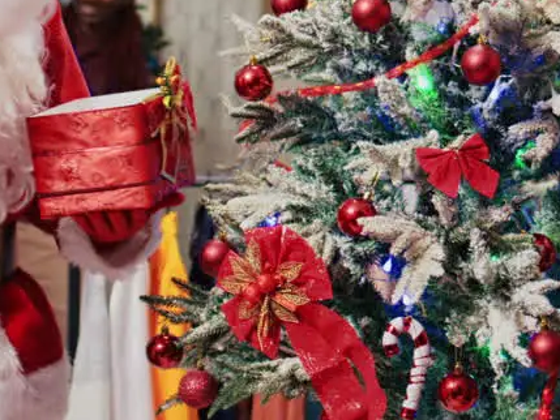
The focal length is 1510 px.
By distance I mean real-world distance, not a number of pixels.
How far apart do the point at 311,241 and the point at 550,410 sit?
0.48m

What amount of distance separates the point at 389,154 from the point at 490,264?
0.80 ft

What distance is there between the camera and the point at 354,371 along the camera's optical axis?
2.52 meters

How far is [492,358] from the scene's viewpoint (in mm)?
2494

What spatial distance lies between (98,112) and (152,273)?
158cm

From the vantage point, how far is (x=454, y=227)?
2547 millimetres

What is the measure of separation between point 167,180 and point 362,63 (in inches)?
23.2

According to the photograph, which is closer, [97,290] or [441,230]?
[441,230]

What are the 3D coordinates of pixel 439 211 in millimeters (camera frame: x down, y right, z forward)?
(3, 269, 2560)

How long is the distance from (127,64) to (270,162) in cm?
215

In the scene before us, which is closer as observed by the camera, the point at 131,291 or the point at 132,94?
the point at 132,94

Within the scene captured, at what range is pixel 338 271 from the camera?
2.61 metres

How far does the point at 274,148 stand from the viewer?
9.40ft

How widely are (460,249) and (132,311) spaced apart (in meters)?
1.14

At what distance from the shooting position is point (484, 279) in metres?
2.50

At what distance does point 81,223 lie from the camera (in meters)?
2.22

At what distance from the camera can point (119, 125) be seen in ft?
6.76

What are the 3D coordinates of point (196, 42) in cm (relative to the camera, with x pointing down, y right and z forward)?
(-84, -42, 754)

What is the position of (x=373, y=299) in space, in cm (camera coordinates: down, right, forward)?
(16, 17, 268)

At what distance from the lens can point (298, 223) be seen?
2602 mm

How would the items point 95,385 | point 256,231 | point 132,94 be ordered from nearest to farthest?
point 132,94
point 256,231
point 95,385

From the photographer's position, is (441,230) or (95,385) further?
(95,385)

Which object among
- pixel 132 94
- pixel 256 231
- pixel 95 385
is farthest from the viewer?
pixel 95 385
